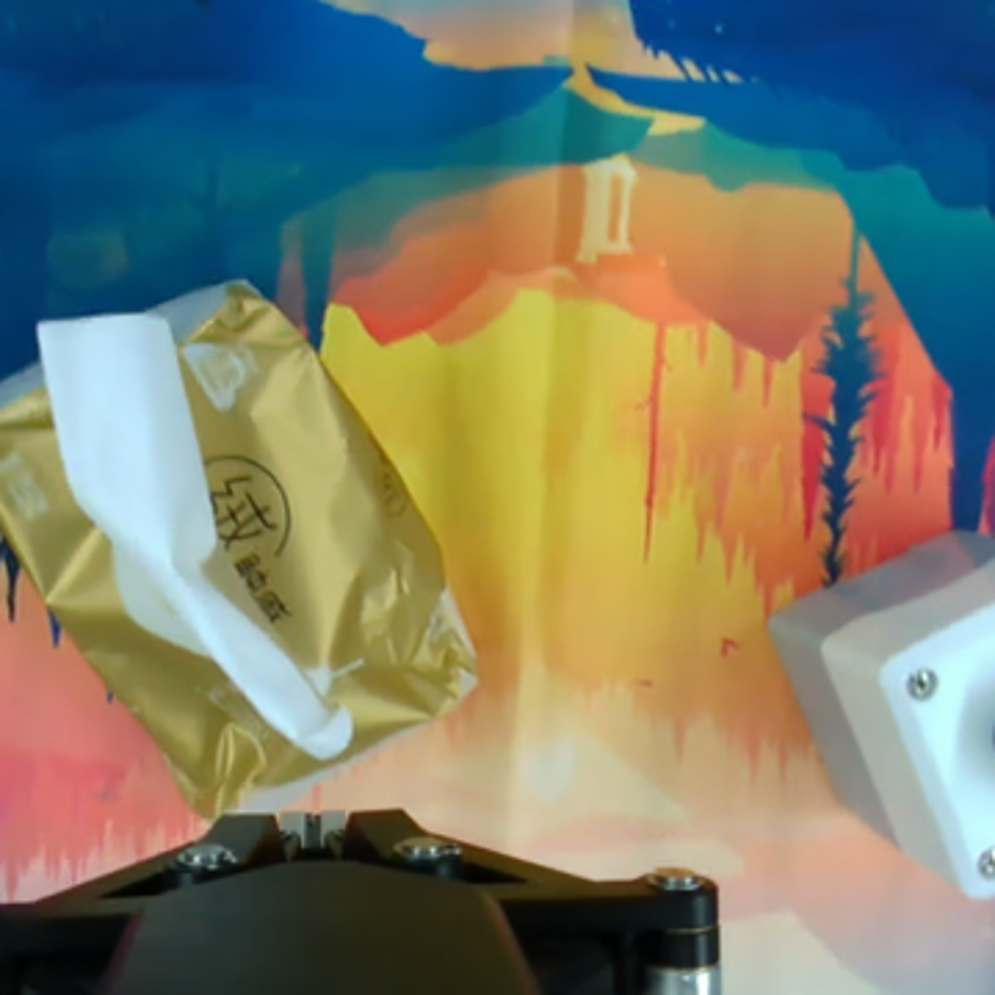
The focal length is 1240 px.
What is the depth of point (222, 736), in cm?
34.8
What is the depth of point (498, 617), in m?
0.379
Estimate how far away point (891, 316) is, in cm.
37.9
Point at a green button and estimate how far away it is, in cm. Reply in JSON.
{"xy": [990, 703], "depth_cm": 31.8}
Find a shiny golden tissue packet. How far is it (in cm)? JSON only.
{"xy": [310, 565], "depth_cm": 31.9}
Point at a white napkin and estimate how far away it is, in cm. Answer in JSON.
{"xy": [153, 498], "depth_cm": 28.5}
